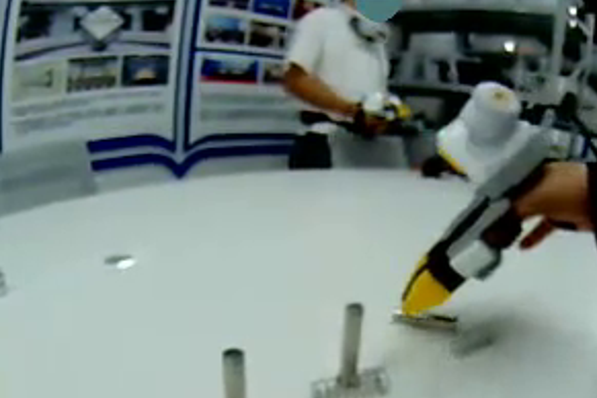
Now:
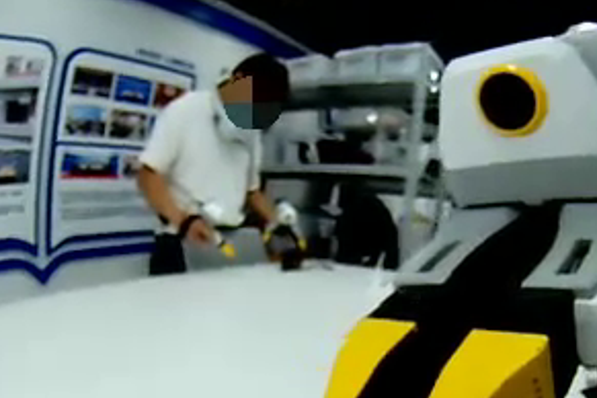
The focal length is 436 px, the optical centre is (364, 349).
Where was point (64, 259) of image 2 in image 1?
[202, 155]
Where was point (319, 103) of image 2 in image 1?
[457, 26]
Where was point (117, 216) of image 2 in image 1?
[256, 118]
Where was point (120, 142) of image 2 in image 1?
[259, 50]
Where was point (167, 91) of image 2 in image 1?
[305, 5]
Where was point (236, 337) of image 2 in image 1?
[391, 218]
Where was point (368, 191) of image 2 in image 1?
hidden
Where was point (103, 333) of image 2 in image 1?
[265, 205]
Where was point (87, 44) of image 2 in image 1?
out of view
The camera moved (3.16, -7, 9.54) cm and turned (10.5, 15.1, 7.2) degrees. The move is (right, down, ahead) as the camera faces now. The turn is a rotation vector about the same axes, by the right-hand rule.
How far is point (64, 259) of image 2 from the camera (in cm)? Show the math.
Same point in image 1: (202, 155)
Lens distortion: too large to triangulate
Depth by eye: about 192.8 cm
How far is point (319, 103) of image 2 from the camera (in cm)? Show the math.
Same point in image 1: (457, 26)
Lens distortion: too large to triangulate
Depth by eye: about 273.2 cm
